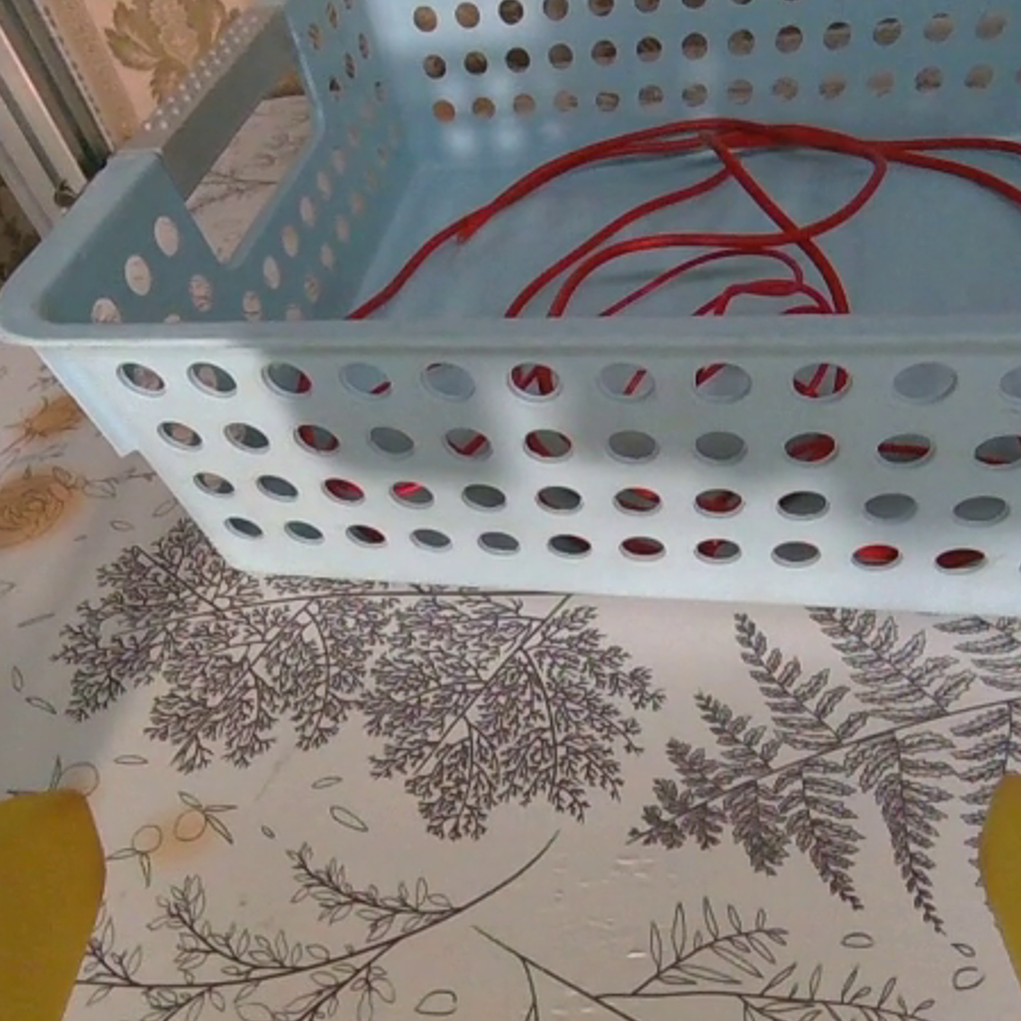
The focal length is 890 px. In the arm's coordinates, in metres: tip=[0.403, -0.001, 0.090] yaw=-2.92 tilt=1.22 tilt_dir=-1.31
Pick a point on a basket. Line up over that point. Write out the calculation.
Basket: pixel (890, 453)
Where the gripper would land: (599, 1014)
Gap right in the image: about 0.061 m
Gap up in the image: about 0.073 m
Image right, in the arm's axes = (cos(yaw), sin(yaw)) = (cos(-2.92), sin(-2.92)) = (-0.976, -0.220)
Image up, in the arm's axes = (-sin(yaw), cos(yaw)) = (0.220, -0.976)
Move = gap right * image right + gap up * image up = 0.061 * (-0.976, -0.220) + 0.073 * (0.220, -0.976) = (-0.043, -0.085) m
Target = tip + move = (0.403, -0.001) + (-0.043, -0.085) = (0.360, -0.086) m
Distance to move = sqrt((-0.043)^2 + (-0.085)^2) = 0.095 m
Lined up before the move (within 0.02 m)? 0.095 >= 0.02, so no
